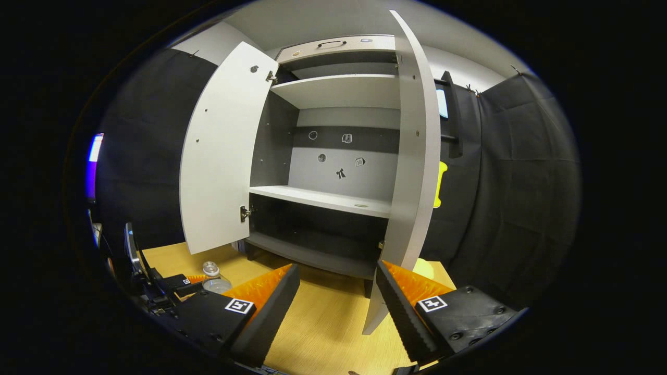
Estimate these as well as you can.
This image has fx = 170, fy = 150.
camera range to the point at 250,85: 39.9 centimeters
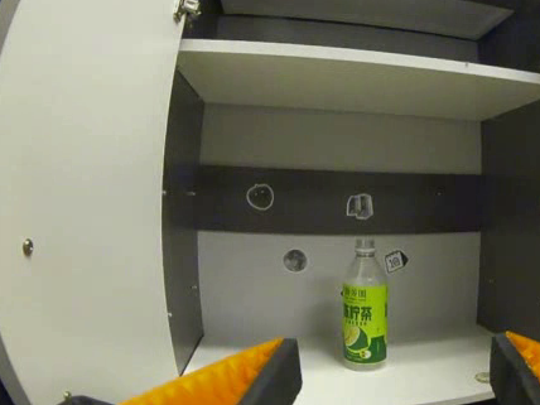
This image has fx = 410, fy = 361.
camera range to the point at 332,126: 65.4 centimeters
